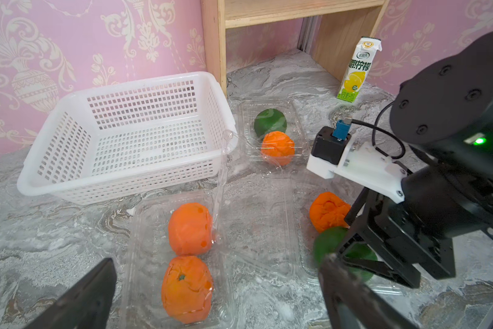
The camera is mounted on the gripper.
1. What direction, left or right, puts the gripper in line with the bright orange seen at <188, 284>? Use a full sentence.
Aligning the TCP with the bright orange seen at <188, 284> requires a shift to the left.
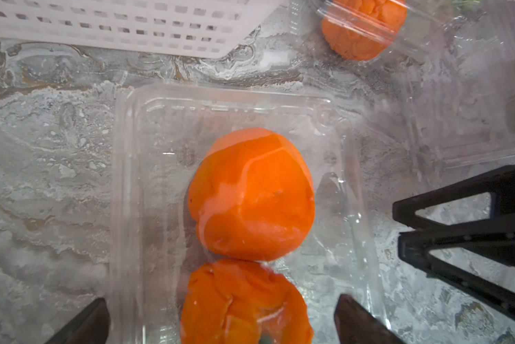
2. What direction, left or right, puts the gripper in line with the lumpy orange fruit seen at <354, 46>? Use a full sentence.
Aligning the TCP with the lumpy orange fruit seen at <354, 46> requires a shift to the right.
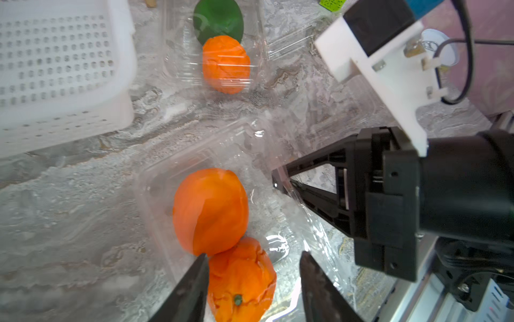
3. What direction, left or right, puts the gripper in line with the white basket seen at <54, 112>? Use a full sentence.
Aligning the TCP with the white basket seen at <54, 112> requires a shift to the left.
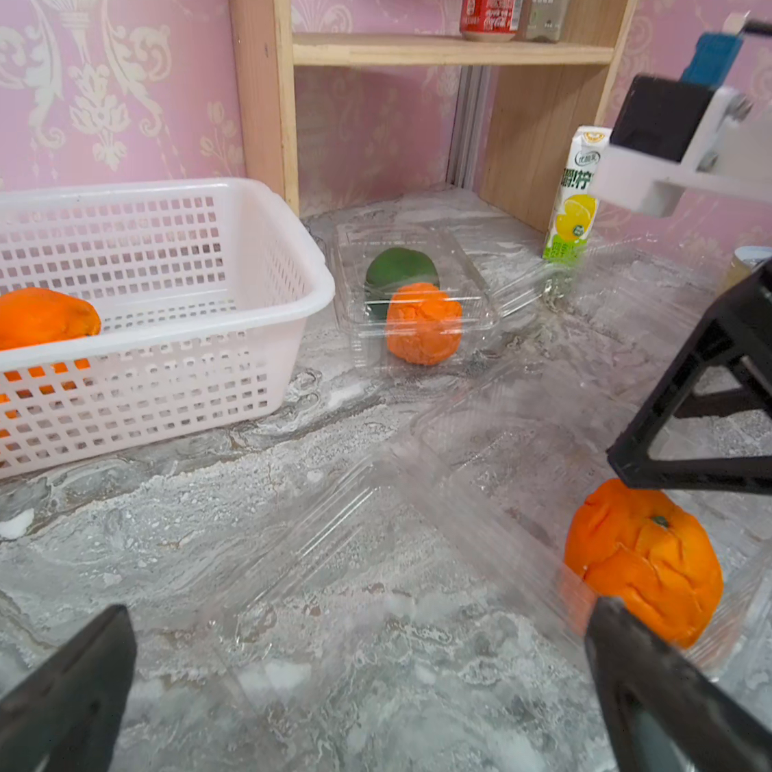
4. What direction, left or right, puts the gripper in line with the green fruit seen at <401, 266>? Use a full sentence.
Aligning the TCP with the green fruit seen at <401, 266> requires a shift to the right.
